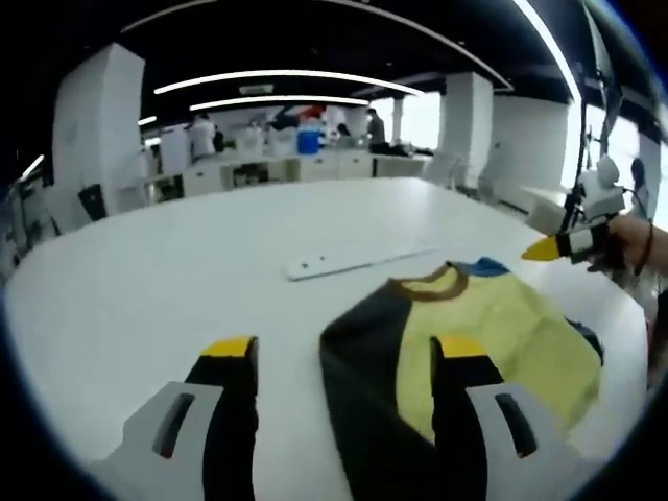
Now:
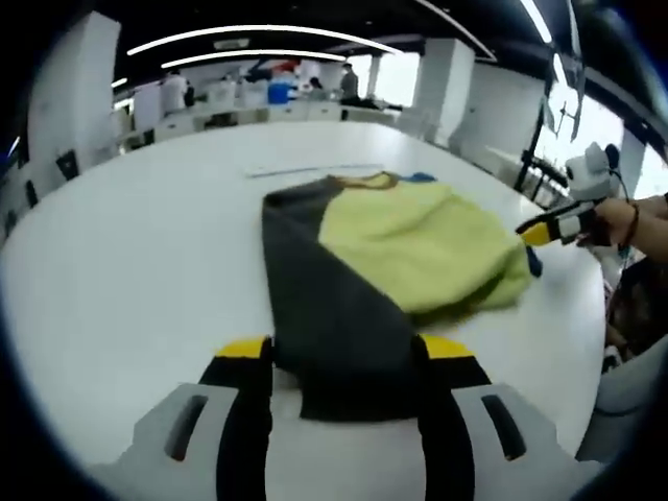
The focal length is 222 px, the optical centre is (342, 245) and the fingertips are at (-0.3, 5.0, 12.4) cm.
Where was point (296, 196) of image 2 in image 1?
[361, 326]
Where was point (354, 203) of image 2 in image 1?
[427, 328]
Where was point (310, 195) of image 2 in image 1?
[377, 323]
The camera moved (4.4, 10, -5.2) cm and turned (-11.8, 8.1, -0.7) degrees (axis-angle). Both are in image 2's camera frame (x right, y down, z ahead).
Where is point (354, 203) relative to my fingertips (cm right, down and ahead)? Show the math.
In image 1: (427, 328)
Lens distortion: too large to triangulate
Depth ≈ 28.8 cm
Right of the camera ≈ 1.6 cm
Down from the camera ≈ -5.6 cm
Offset = (right, down, depth) − fingertips = (1.6, -5.6, 28.8) − (-0.3, 5.0, 12.4) = (1.9, -10.6, 16.4) cm
Is that point where the fingertips would close? no
